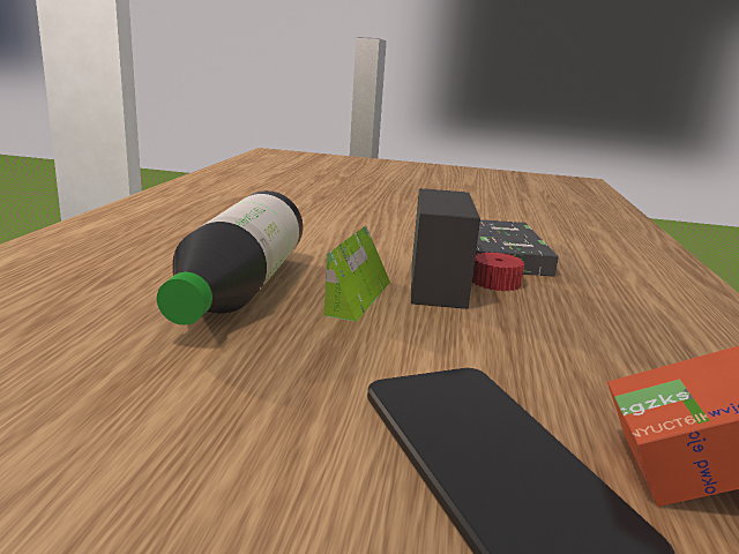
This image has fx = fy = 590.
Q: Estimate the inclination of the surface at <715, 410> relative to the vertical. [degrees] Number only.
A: 64
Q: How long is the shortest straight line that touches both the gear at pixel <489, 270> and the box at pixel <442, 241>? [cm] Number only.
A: 0.8
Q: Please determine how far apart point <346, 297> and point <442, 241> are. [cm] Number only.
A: 8.4
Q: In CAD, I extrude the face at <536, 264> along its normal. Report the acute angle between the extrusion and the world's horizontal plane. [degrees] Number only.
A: 0
